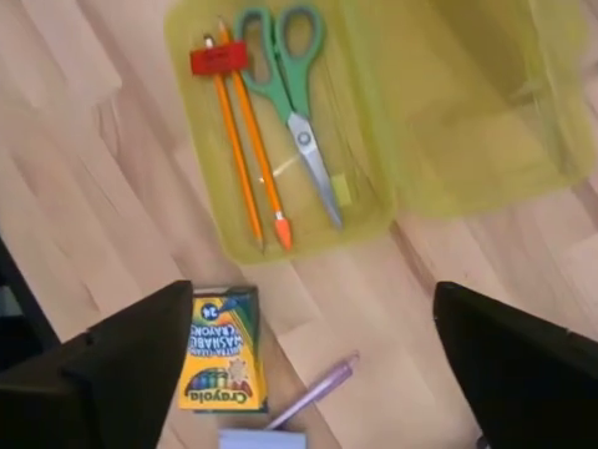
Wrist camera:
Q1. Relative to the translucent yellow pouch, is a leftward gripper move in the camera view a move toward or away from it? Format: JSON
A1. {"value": "away from"}

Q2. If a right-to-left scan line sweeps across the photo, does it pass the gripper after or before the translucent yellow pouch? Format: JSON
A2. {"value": "after"}

